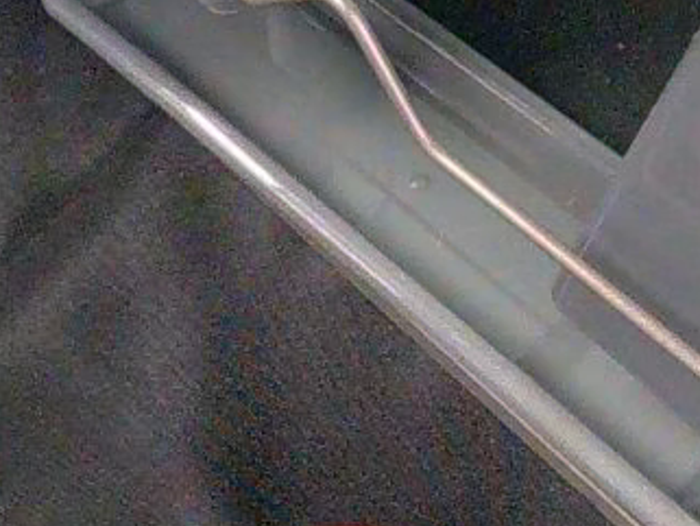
* **the surface at (653, 225) camera distance:** 14.0 cm.
* **the surface at (679, 256) distance from viewpoint:** 14.0 cm.
* **the surface at (184, 14) observed depth:** 24.2 cm.
* **the surface at (670, 457) or the surface at (568, 230) in front:** The surface at (670, 457).
* **deeper of the surface at (589, 14) and the surface at (125, 380):** The surface at (589, 14).
* **distance between the surface at (125, 380) and the surface at (184, 14):** 10.5 cm.
